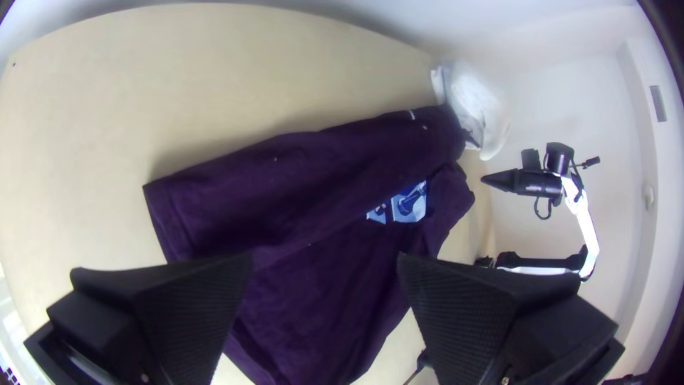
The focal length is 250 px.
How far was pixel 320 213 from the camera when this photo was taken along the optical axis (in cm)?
28.4

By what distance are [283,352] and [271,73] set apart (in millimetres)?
361

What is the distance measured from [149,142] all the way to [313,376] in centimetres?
35.4

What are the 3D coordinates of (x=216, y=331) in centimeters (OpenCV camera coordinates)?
(-3.9, 4.8, 7.3)

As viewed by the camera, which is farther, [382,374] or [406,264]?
[382,374]

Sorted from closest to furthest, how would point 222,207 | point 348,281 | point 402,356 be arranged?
point 222,207 → point 348,281 → point 402,356

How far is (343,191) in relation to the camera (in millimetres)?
309

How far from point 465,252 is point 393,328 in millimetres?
368

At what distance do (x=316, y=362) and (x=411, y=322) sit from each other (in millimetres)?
234

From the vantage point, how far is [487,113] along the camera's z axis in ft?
1.746

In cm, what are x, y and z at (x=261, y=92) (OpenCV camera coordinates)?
(-8.0, -13.4, 28.6)

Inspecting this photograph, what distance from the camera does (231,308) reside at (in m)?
0.085

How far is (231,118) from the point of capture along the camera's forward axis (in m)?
0.261

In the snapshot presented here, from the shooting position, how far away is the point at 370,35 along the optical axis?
437mm

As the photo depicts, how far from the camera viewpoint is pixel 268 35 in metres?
0.296

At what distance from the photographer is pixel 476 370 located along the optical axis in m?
0.049

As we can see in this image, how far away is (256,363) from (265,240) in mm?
150

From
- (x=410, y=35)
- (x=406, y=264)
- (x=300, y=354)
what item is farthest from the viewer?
(x=410, y=35)

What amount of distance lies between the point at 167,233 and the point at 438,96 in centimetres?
65.6

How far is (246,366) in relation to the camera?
227mm

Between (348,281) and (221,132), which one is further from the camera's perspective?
(348,281)

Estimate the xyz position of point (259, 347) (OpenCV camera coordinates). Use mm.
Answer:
(-76, 176, 243)
